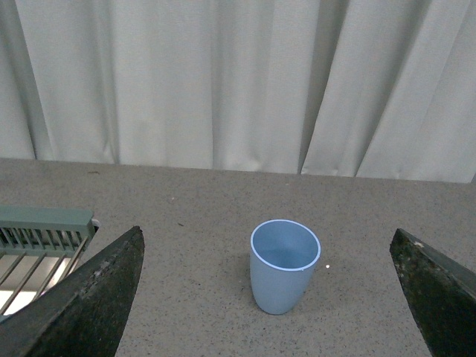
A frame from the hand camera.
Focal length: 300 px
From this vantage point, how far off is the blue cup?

~39.1 centimetres.

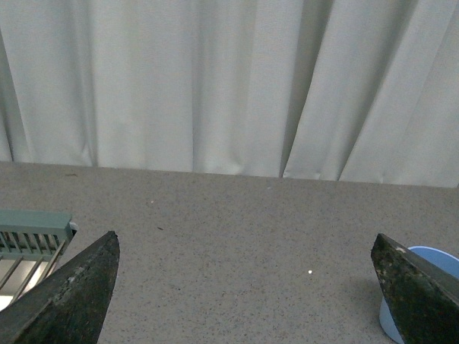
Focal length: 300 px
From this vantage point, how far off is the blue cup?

~35.1 centimetres.

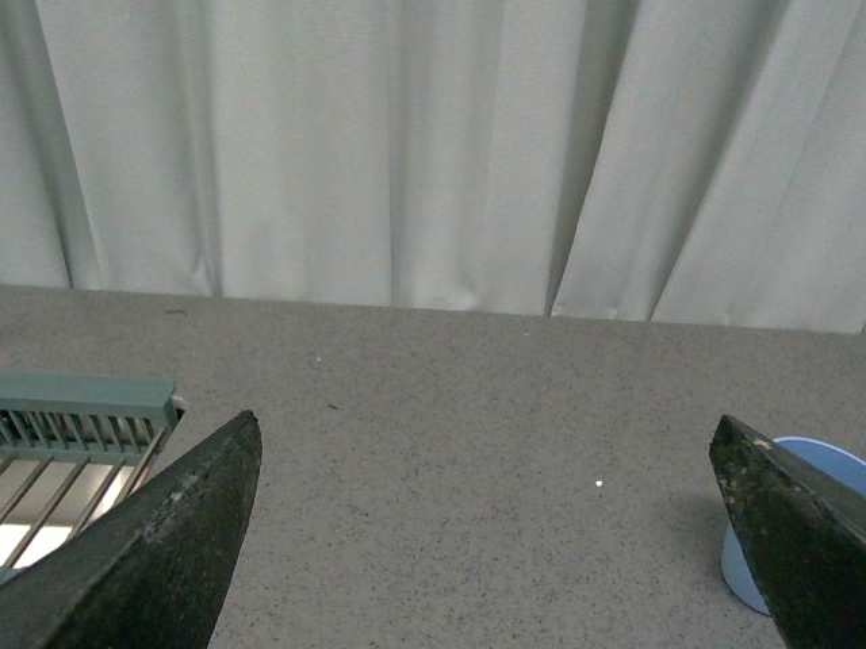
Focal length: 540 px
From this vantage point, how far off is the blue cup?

~34.9 centimetres.

